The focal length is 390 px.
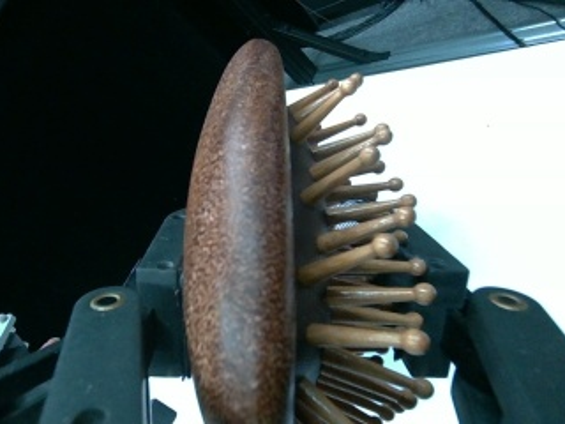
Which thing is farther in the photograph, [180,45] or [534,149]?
[180,45]

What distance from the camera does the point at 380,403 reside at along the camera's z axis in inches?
3.12

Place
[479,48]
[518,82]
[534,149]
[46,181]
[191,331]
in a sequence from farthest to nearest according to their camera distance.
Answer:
[479,48], [46,181], [518,82], [534,149], [191,331]

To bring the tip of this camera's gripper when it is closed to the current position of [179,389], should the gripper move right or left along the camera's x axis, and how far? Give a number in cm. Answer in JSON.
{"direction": "left", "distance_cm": 12.4}

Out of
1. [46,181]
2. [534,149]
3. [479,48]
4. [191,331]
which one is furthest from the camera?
[479,48]

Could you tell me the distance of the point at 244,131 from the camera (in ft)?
0.221

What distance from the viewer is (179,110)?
1420mm

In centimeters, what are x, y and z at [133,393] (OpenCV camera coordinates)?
(-2.0, 2.4, 4.9)

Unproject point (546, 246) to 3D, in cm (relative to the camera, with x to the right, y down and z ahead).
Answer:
(18.4, 2.4, 28.4)

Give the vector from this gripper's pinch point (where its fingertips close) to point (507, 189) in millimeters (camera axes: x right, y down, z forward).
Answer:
(177, -24, 204)

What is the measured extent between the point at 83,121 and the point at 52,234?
0.369 metres

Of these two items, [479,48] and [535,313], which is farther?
[479,48]

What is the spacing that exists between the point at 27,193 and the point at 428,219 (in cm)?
114.0

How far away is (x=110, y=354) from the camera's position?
0.185 ft

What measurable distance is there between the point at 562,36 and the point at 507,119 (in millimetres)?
983

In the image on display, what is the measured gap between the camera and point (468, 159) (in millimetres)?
349

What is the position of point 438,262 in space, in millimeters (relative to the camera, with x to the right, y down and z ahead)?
(31, 10, 81)

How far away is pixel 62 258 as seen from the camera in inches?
45.85

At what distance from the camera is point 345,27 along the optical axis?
1.703 meters

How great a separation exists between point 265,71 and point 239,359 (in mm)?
55

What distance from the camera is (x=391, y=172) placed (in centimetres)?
39.8

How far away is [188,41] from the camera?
1.397 meters

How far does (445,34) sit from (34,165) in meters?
1.390

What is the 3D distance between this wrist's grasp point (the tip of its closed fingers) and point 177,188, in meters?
1.399

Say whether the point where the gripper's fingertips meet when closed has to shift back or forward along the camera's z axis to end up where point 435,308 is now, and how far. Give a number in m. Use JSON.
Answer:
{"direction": "back", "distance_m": 0.033}

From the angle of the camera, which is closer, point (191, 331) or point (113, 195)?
point (191, 331)

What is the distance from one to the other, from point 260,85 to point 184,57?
148.3 cm
